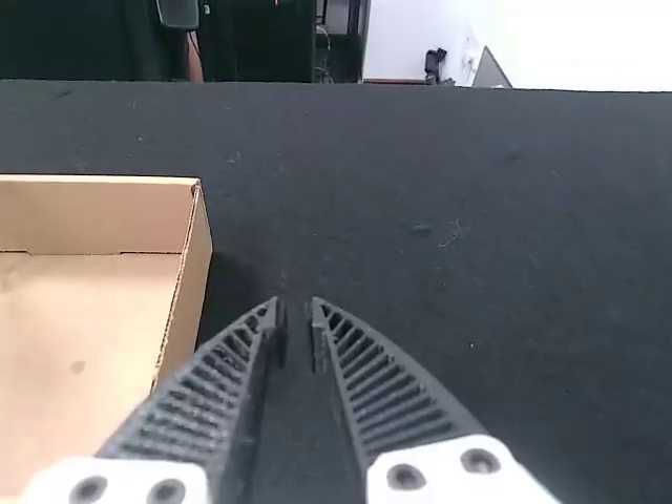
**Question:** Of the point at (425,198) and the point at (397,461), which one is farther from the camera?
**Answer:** The point at (425,198) is deeper.

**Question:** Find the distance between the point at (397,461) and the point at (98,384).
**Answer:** Somewhere around 188 mm.

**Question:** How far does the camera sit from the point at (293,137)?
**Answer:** It's 359 mm away.

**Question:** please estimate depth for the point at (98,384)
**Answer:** Roughly 222 mm.

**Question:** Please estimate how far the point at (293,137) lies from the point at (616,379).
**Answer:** Approximately 255 mm.

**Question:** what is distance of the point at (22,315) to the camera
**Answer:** 248 mm from the camera.

